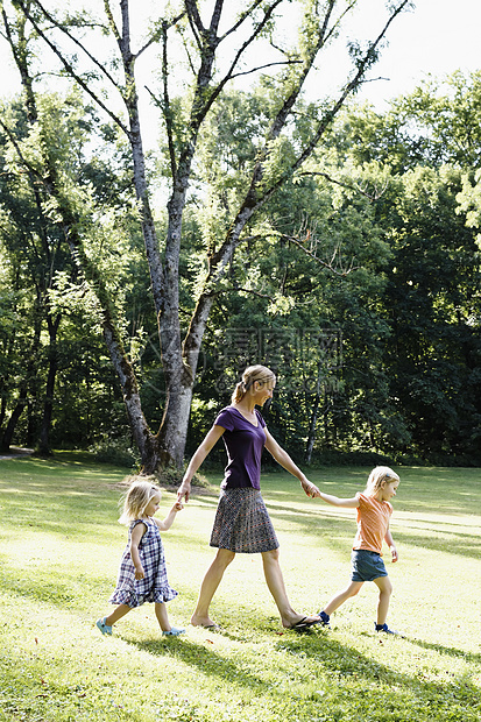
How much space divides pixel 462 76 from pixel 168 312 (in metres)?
32.2

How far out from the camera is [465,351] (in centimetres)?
3622

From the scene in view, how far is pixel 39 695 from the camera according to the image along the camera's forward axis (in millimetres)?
3709

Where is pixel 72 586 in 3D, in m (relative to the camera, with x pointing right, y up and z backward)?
(-1.62, -2.18, -6.27)

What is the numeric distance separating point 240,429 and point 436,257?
32763 millimetres

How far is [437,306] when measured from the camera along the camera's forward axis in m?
37.7

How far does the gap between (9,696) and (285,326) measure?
932 inches

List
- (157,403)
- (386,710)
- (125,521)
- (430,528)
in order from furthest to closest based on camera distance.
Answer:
(157,403) > (430,528) > (125,521) > (386,710)

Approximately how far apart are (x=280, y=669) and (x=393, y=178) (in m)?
31.6

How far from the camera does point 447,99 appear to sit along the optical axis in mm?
41562

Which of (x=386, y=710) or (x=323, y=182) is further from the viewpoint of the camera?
(x=323, y=182)

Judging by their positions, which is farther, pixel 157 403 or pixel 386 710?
pixel 157 403

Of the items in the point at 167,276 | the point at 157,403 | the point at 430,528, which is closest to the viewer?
the point at 430,528

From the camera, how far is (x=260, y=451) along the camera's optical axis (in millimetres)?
5543

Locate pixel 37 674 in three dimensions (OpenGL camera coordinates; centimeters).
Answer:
(-125, -194, -400)

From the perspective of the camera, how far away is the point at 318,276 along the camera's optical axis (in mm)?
28578

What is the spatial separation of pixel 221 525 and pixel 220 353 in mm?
22835

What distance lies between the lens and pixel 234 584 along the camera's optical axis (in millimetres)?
7082

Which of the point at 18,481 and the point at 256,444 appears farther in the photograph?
the point at 18,481

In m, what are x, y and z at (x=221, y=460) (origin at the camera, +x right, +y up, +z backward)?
(-0.85, -4.54, -29.58)

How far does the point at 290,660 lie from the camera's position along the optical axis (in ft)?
15.0

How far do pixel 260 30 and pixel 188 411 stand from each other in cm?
1086

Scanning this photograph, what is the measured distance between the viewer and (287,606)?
210 inches
